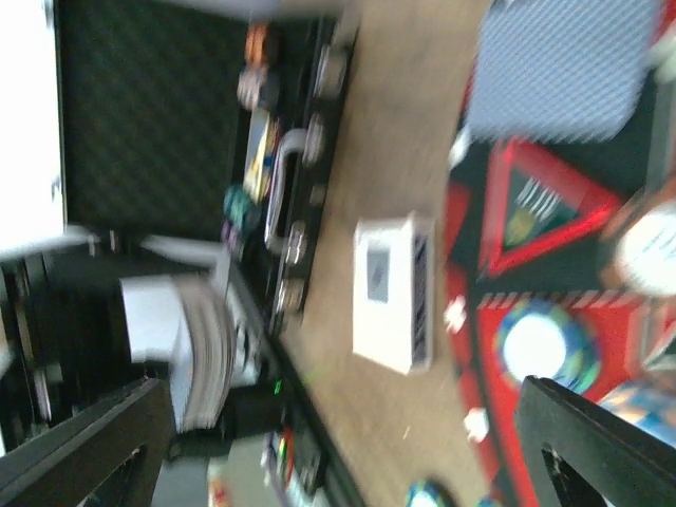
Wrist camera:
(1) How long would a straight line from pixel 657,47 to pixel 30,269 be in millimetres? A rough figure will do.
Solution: ~286 mm.
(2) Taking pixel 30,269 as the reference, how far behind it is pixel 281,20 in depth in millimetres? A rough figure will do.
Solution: ~195 mm.
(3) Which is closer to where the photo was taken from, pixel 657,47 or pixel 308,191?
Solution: Pixel 657,47.
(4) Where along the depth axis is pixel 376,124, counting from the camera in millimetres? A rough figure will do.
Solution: ~308 mm.
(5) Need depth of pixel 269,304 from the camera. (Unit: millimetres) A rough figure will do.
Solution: ~424 mm.
